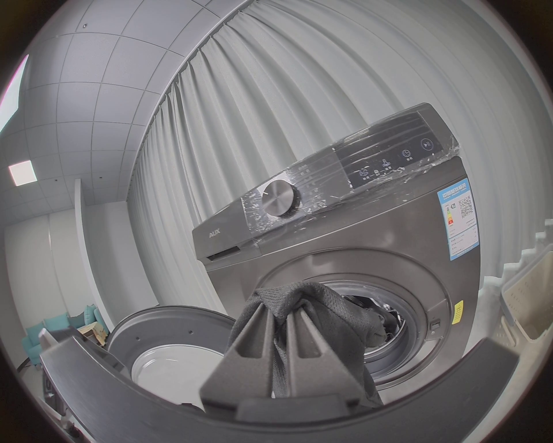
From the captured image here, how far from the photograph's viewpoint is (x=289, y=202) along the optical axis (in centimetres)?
22.8

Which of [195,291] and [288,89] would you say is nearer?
[288,89]

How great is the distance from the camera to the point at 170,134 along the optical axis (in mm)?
1311

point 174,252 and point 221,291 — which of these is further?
point 174,252

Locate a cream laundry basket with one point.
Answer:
(529, 293)

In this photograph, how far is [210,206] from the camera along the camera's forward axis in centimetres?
111.2

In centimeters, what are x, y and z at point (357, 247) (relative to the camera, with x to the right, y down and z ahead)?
(12.3, 4.2, 21.3)

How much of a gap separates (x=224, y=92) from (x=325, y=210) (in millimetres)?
1299

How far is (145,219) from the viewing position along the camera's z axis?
212.9 centimetres

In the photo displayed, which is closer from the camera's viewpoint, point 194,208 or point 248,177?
point 248,177

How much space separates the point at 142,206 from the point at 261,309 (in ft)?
10.70

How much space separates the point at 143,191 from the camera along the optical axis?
201.8cm

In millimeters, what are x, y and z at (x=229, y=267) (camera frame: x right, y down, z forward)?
(-114, 110, 338)

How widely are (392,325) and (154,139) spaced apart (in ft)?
9.43

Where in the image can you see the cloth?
(323, 323)

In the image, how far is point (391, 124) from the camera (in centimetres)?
16.2

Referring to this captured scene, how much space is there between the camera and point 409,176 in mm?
158

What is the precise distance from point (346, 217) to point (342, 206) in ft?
0.06

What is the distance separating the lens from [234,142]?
35.17 inches
